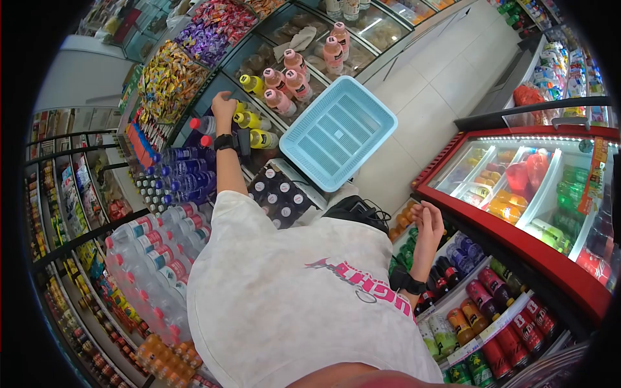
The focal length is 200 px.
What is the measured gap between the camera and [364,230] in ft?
1.637

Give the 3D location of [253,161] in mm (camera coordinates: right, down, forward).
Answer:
(-312, -163, 825)

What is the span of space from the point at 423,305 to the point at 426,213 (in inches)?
21.51

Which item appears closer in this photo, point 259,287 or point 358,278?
point 259,287

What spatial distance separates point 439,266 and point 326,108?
0.836 meters

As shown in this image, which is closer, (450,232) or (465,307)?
(465,307)

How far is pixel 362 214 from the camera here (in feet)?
1.796

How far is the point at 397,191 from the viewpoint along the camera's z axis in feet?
4.862

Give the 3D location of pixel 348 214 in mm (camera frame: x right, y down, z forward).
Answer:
(65, 42, 542)

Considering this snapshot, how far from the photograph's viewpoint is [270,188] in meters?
0.707

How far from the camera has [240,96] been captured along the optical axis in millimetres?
826

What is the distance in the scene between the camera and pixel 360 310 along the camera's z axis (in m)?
0.227

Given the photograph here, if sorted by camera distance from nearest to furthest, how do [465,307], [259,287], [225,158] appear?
[259,287]
[225,158]
[465,307]

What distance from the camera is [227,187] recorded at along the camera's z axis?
1.317 feet

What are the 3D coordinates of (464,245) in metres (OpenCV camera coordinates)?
(0.611, 0.206, 0.692)

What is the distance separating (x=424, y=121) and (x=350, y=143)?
3.382ft

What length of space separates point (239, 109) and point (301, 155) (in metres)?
0.272

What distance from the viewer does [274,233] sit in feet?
1.025

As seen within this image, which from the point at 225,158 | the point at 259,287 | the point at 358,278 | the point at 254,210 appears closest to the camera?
the point at 259,287

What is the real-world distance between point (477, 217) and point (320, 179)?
0.659 m

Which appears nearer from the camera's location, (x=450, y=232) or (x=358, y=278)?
(x=358, y=278)

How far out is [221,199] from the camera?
366 millimetres

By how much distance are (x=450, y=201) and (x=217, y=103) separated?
1053mm
